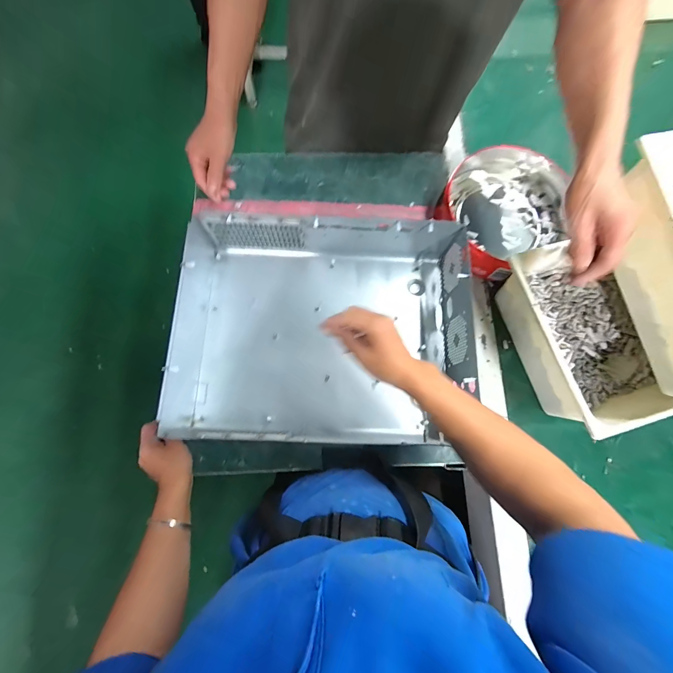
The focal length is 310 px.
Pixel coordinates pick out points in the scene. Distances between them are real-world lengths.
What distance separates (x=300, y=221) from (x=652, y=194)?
45.5cm

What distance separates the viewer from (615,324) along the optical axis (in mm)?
536

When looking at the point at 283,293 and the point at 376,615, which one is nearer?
the point at 376,615

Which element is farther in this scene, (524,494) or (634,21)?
(634,21)

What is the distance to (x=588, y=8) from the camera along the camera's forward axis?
13.89 inches

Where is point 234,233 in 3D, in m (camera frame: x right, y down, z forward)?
(-0.165, -0.166, 0.495)

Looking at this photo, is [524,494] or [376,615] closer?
[376,615]

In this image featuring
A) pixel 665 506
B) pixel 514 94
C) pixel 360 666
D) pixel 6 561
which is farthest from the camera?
pixel 6 561

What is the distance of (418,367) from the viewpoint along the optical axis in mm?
323

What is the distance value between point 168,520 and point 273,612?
283mm

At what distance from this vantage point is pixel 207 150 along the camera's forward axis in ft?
1.630

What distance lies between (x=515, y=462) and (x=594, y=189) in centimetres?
32.5

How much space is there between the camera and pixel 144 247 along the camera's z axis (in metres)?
1.454

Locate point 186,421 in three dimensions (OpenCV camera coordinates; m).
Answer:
(-0.234, 0.133, 0.480)

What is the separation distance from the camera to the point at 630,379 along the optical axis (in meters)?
0.524

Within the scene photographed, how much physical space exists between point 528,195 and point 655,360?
361 mm

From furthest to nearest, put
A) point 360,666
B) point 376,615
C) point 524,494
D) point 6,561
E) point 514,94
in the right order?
point 6,561 > point 514,94 > point 524,494 > point 376,615 > point 360,666

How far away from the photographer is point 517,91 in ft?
2.160

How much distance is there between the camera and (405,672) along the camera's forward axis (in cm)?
15.1

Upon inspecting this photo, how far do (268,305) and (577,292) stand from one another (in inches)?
21.44

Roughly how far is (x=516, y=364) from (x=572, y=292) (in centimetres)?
15.8

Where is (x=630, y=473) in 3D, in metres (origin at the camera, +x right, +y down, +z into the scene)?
(0.477, 0.223, 0.497)

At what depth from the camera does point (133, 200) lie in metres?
1.710
